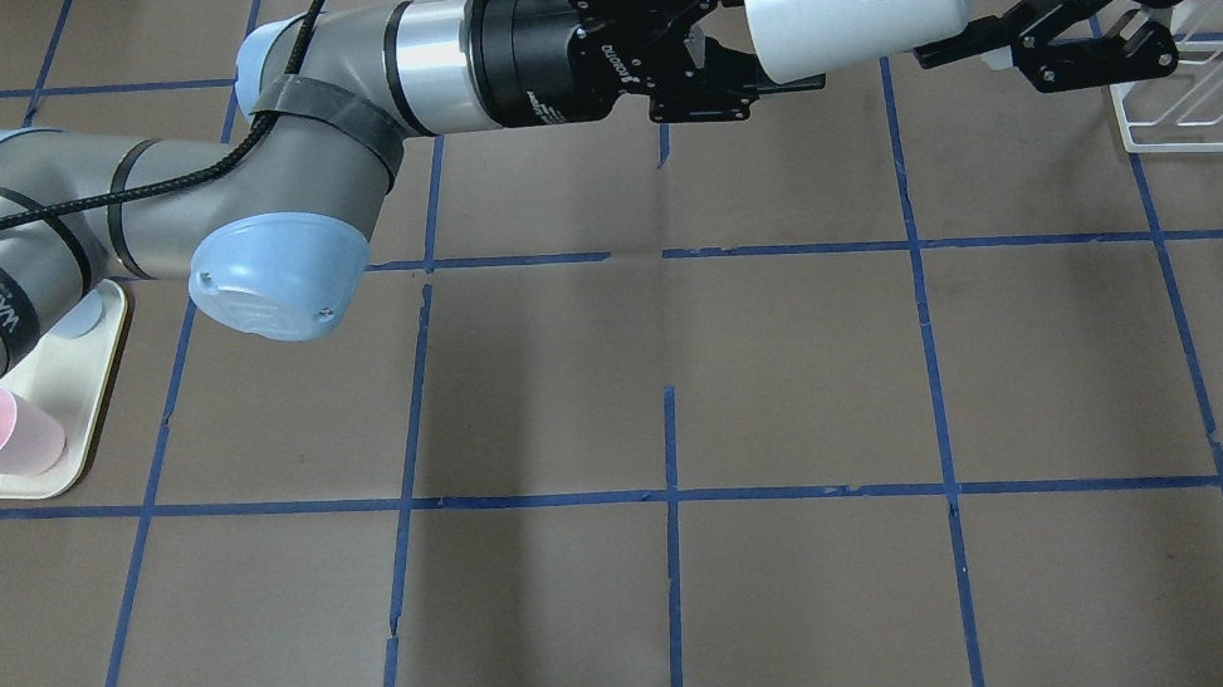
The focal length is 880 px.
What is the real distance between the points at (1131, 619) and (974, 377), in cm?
23.0
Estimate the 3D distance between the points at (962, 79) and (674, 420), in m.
0.488
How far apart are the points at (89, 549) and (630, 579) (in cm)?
49.3
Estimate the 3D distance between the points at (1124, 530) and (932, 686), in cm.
21.5
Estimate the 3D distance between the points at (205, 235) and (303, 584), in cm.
45.7
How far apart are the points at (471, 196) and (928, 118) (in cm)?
49.1
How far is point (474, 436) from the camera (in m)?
0.818
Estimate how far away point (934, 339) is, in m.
0.831
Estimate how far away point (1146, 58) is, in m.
0.376
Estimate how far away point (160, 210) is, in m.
0.432
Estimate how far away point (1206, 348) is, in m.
0.815
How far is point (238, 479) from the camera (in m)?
0.810
